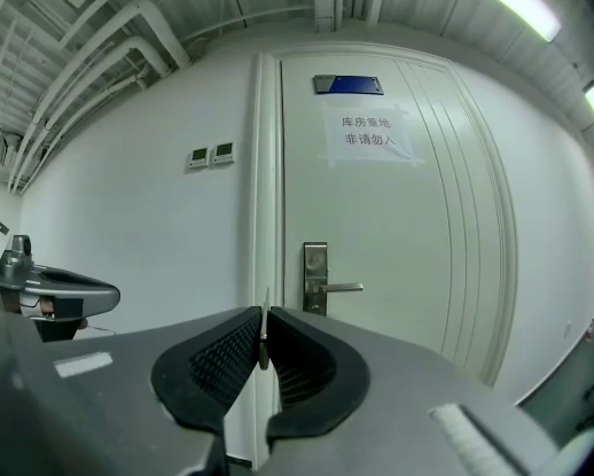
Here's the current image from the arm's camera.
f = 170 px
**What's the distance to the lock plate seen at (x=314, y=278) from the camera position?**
19.7 in

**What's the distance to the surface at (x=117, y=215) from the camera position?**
22.4 in

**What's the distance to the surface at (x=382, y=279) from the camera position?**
19.7 in

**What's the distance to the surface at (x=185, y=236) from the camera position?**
21.3 in

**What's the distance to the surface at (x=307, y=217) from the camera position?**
20.6 in

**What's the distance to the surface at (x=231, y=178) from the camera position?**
21.5 in

